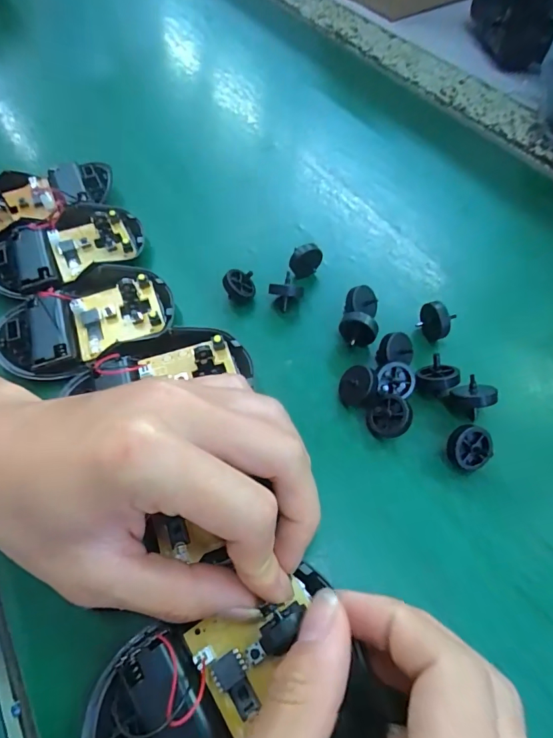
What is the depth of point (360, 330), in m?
0.206
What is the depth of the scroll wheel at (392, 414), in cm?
19.3
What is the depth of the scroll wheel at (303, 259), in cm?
24.3
